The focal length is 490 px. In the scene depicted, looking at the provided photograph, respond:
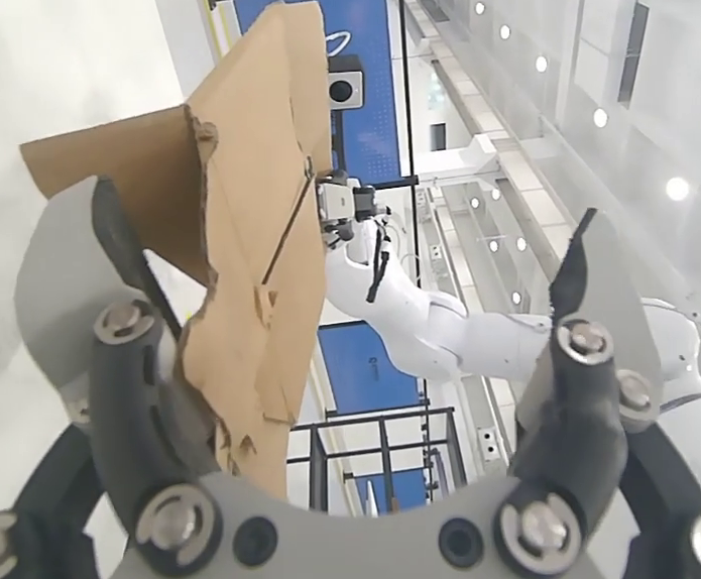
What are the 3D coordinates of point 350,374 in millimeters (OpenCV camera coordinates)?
(2, 812, 4893)

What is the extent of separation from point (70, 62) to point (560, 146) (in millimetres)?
6791

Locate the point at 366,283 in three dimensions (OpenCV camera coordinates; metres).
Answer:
(0.016, -0.006, 0.472)

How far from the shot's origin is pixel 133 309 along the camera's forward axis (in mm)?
88

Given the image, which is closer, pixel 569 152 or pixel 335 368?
pixel 335 368

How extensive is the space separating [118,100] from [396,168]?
10.474 feet

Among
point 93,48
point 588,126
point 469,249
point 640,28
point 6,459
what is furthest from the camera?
point 469,249

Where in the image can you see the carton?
[254,166]

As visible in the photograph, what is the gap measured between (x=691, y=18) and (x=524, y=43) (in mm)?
2696

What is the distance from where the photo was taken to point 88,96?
0.366 meters

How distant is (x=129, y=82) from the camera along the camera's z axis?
437mm

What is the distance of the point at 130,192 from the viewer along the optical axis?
131 mm

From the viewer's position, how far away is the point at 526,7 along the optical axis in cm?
594.8

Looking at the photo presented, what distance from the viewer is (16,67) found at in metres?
0.285

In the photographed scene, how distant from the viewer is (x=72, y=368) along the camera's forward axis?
0.281 ft

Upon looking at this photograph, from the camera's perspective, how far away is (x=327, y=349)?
4.735m

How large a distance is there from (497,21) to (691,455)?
766.0cm

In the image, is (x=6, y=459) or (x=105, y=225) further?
(x=6, y=459)
